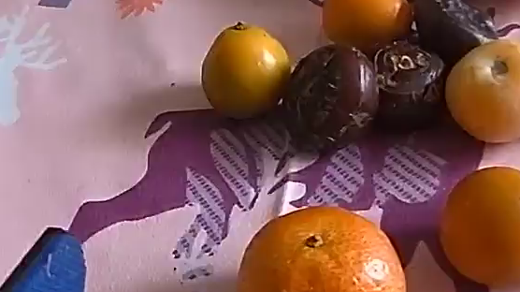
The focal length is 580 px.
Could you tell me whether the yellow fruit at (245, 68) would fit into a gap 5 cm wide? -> yes
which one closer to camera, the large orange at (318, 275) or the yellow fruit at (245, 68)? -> the large orange
